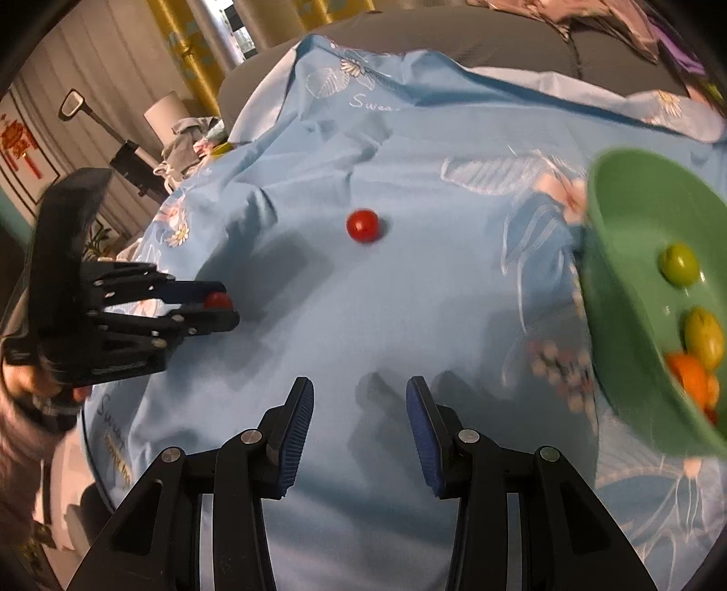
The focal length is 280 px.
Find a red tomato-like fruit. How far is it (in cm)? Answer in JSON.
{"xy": [362, 224], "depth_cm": 21.0}
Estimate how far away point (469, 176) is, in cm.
20.0
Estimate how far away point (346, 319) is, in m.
0.19
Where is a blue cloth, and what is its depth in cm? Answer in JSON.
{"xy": [470, 167], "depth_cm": 19.7}
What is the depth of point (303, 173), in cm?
26.0
